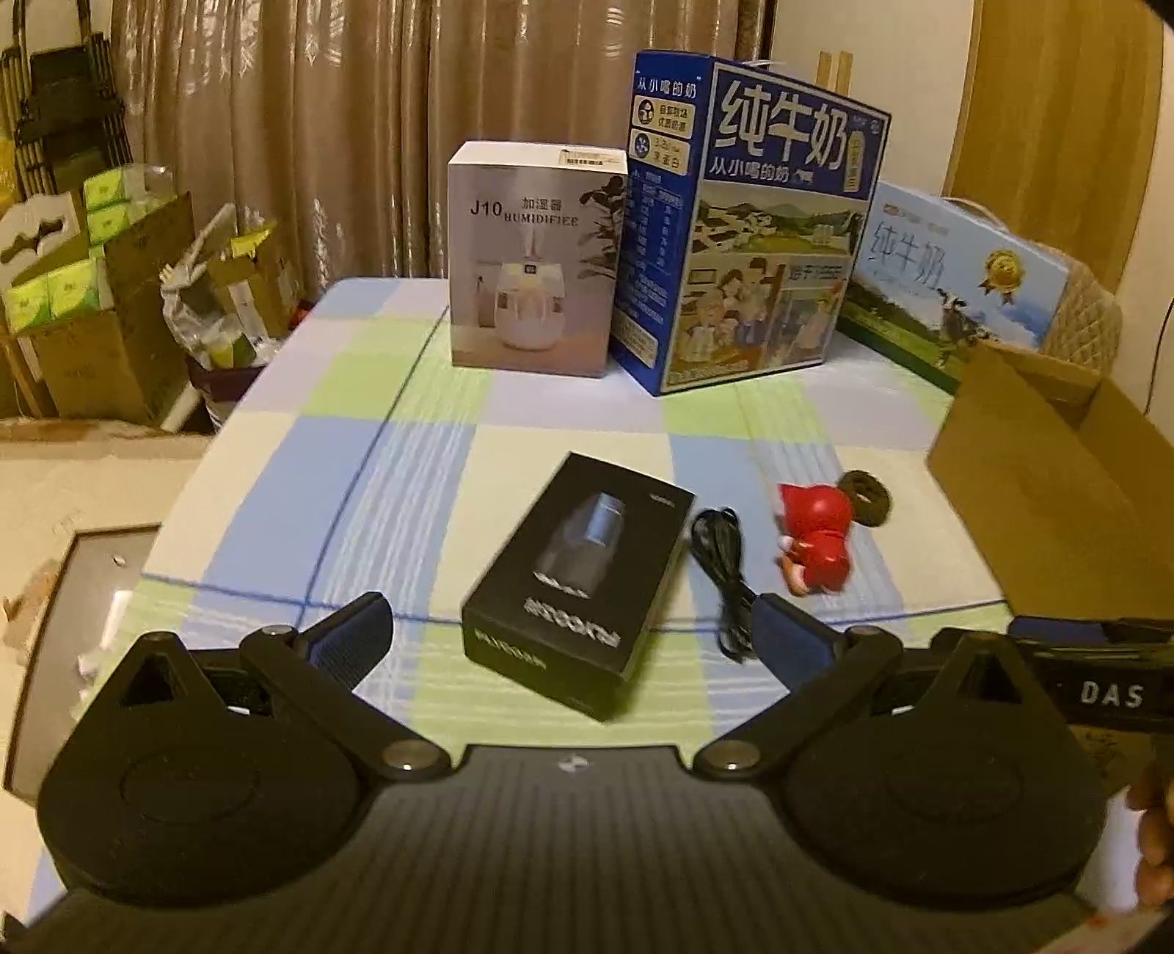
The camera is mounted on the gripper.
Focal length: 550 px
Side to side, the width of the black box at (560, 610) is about 7.6 cm.
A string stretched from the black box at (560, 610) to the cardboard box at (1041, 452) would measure 33.1 cm.
